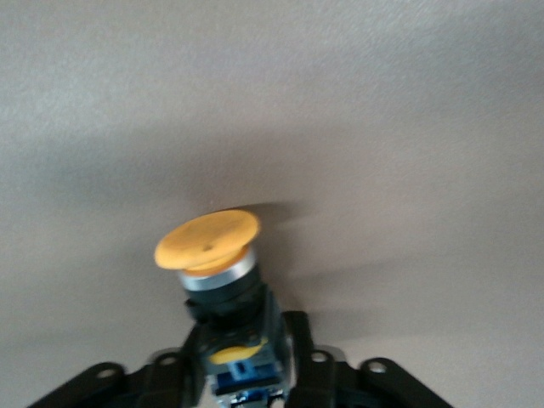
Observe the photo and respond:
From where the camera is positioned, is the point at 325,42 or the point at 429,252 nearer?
the point at 325,42

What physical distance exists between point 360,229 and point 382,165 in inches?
1.12

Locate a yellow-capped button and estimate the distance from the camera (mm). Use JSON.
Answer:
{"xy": [206, 239], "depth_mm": 114}

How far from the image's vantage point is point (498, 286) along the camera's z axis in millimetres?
146

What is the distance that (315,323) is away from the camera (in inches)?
6.16

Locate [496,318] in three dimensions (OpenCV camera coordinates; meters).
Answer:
(0.103, 0.051, 0.152)

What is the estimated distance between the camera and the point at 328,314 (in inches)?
6.07

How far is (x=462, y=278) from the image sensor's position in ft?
0.476

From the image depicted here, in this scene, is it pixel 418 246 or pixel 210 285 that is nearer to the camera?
pixel 210 285

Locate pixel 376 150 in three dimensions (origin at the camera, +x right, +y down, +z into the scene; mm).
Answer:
(39, -22, 127)

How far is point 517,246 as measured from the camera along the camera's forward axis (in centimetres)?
13.9

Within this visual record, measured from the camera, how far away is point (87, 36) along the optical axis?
0.383ft

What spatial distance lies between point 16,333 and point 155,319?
7.3 centimetres

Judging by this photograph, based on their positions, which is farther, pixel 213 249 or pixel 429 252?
pixel 429 252

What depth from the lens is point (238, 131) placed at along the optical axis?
0.415 feet

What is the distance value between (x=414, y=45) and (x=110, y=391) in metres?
0.152

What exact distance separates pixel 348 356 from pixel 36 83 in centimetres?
17.9

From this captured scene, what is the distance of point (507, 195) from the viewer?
0.131m
